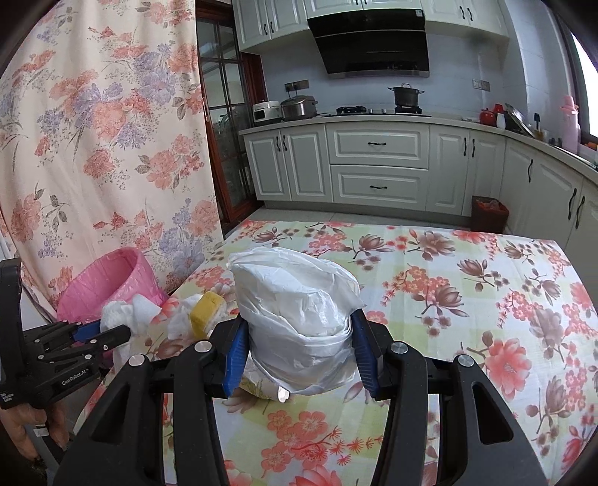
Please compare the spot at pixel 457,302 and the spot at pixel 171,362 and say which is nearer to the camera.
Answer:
spot at pixel 171,362
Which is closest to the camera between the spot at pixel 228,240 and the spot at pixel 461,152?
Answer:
spot at pixel 228,240
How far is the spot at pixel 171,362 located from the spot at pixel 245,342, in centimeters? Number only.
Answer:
3.4
